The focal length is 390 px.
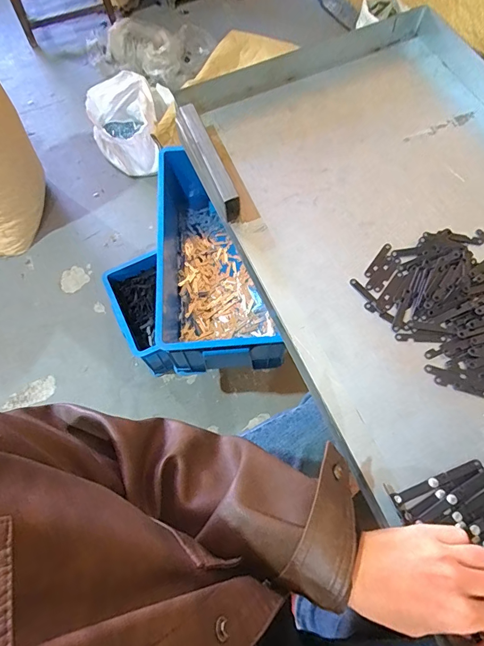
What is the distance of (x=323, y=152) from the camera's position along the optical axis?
52.3 cm

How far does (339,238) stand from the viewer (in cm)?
46.5

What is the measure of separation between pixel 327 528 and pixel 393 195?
0.389 meters

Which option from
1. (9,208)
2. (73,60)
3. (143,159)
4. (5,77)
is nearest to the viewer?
(9,208)

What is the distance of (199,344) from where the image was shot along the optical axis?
33.02 inches

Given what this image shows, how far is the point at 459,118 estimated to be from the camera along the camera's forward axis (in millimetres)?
541

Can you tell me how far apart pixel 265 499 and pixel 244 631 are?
97 mm

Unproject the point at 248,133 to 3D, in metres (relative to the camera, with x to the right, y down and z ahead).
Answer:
(0.009, -0.263, 0.545)

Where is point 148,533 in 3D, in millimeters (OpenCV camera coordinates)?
(-54, 122, 226)

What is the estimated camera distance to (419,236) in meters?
0.454

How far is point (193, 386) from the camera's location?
125.8 cm

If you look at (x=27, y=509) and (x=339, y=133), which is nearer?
(x=27, y=509)

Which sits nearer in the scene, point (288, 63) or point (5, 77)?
point (288, 63)

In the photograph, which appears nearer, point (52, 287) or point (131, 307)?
point (131, 307)

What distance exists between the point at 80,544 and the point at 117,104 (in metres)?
1.830

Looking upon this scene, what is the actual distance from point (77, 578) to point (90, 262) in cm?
139.2

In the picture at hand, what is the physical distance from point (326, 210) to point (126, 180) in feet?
4.464

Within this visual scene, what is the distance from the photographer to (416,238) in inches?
17.84

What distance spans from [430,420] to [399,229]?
22.2 cm

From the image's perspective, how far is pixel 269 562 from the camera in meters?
0.281

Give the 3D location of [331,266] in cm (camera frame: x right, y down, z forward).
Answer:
(10.3, -6.5, 45.1)

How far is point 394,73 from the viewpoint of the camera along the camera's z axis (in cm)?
59.5

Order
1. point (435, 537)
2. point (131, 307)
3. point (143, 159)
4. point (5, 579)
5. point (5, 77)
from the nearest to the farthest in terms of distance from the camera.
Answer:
point (5, 579), point (435, 537), point (131, 307), point (143, 159), point (5, 77)
